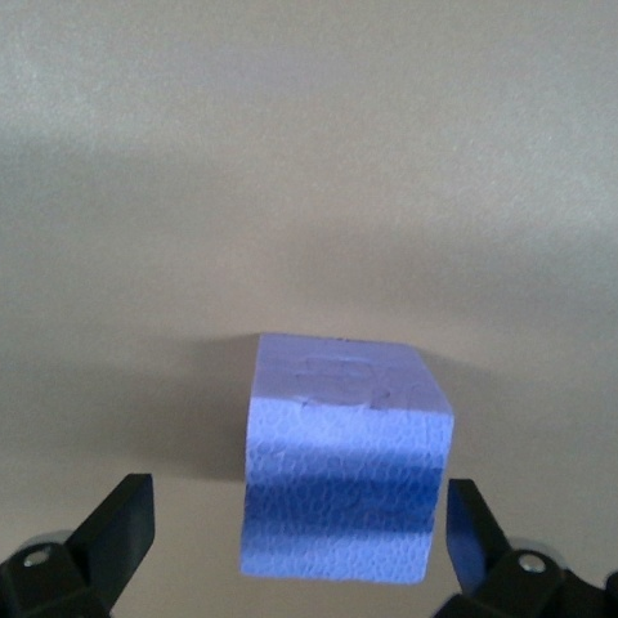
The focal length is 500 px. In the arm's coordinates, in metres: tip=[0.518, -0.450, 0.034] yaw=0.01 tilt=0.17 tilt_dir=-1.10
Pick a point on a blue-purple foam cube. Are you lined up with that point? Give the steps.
Blue-purple foam cube: at (348, 462)
Going straight down, the gripper lands at: (301, 503)
Error right in the picture ≈ 0.013 m
Error up in the picture ≈ 0.027 m
Picture right, in the arm's axes = (cos(yaw), sin(yaw)) = (cos(0.01), sin(0.01)) = (1.000, 0.010)
Picture up, in the arm's axes = (-sin(yaw), cos(yaw)) = (-0.010, 1.000)
Move = error right · picture right + error up · picture up = 0.013 · (1.000, 0.010) + 0.027 · (-0.010, 1.000) = (0.013, 0.027) m
Target = tip + move = (0.518, -0.450) + (0.013, 0.027) = (0.531, -0.423) m
Length of the move = √(0.013² + 0.027²) = 0.030 m
Lined up (within 0.02 m)? 0.030 ≥ 0.02, so no
